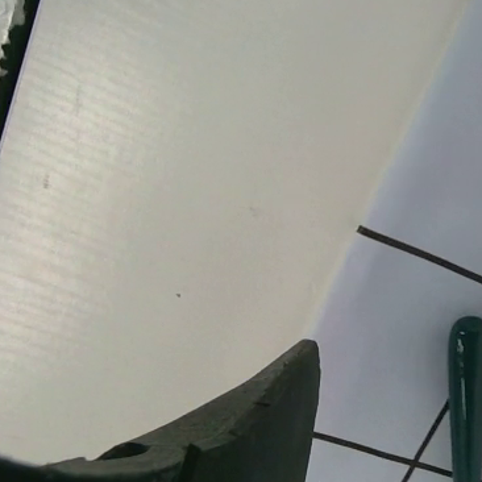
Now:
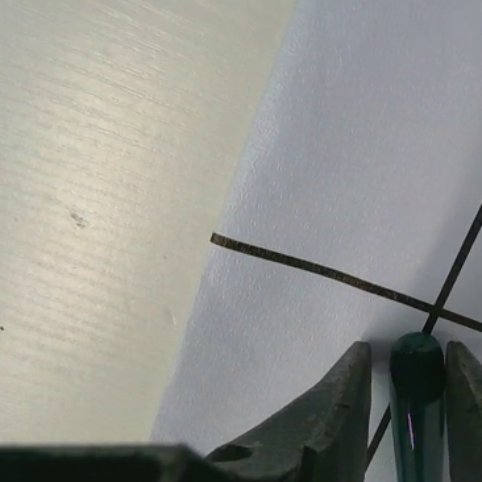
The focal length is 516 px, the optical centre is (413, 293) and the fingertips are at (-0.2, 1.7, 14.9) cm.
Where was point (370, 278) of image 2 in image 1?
[465, 265]
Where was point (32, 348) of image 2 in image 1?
[199, 312]
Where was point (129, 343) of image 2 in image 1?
[277, 309]
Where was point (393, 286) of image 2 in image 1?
[480, 272]
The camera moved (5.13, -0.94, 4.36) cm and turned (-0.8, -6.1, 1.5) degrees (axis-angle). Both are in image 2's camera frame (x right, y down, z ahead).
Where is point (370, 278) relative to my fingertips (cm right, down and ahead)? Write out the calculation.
Same point in image 1: (465, 265)
Lens distortion: small
Without the rotation = (465, 265) rotated by (0.8, 6.1, -1.5) degrees = (521, 255)
Shift in x = 521 - 370 = 151 px
Pixels from centre = 521 - 413 = 108 px
Depth = (focal length · move right - pixels from centre · move ahead) / shift = (516 · 5.13 - 108 · 4.36) / 151 = (2647.08 - 470.88) / 151 = 2176.2 / 151 = 14.4 cm
Right of the camera = (x - centre x) · depth / focal length = (370 - 413) · 14.4 / 516 = -1.2 cm
Down from the camera = (y - centre y) · depth / focal length = (278 - 293) · 14.4 / 516 = -0.4 cm
Offset = (right, down, depth) - fingertips = (-1.2, -0.4, 14.4) - (-0.2, 1.7, 14.9) = (-1.0, -2.1, -0.5) cm
Between the fingers? maybe
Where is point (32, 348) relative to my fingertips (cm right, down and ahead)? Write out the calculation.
Same point in image 1: (199, 312)
Lens distortion: small
Without the rotation = (199, 312) rotated by (0.8, 6.1, -1.5) degrees = (261, 309)
Shift in x = 261 - 32 = 229 px
Pixels from centre = 261 - 413 = -152 px
Depth = (focal length · move right - pixels from centre · move ahead) / shift = (516 · 5.13 - (-152) · 4.36) / 229 = (2647.08 - (-662.72)) / 229 = 3309.8 / 229 = 14.5 cm
Right of the camera ≈ -10.9 cm
Down from the camera ≈ 1.6 cm
Offset = (right, down, depth) - fingertips = (-10.9, 1.6, 14.5) - (-0.2, 1.7, 14.9) = (-10.7, -0.1, -0.4) cm
Between the fingers? no
